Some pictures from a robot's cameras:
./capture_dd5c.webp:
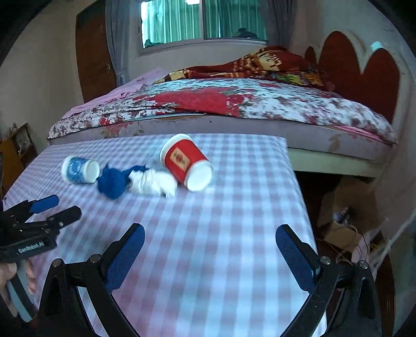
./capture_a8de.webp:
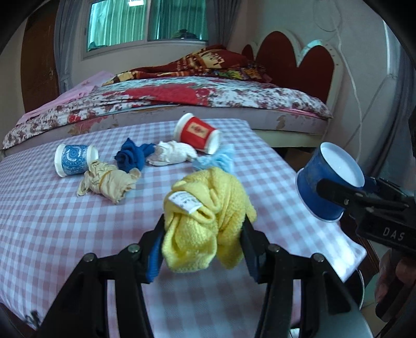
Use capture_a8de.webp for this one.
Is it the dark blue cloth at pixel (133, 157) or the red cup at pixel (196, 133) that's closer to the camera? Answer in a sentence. Checking the dark blue cloth at pixel (133, 157) against the red cup at pixel (196, 133), the one with less depth is the dark blue cloth.
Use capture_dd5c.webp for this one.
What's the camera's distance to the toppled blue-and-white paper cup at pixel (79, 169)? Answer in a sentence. Along the camera's viewing axis, the toppled blue-and-white paper cup at pixel (79, 169) is 10.2 inches out.
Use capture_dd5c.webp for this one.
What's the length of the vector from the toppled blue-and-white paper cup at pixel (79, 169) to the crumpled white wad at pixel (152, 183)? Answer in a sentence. The distance from the toppled blue-and-white paper cup at pixel (79, 169) to the crumpled white wad at pixel (152, 183) is 7.6 inches.
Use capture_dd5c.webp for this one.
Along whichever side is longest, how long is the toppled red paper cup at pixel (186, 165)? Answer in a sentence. The physical length of the toppled red paper cup at pixel (186, 165) comes to roughly 4.0 inches.
